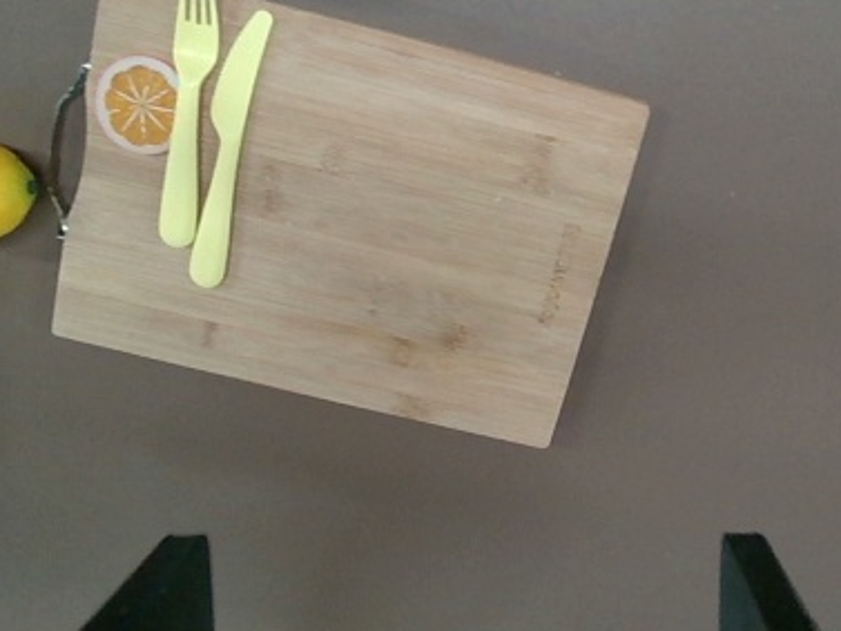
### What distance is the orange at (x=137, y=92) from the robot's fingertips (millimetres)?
431 mm

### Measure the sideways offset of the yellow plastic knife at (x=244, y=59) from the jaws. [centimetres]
left 15.4 cm

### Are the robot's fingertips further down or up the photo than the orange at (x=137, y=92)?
down

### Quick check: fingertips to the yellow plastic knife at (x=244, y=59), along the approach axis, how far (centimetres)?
35.6 cm

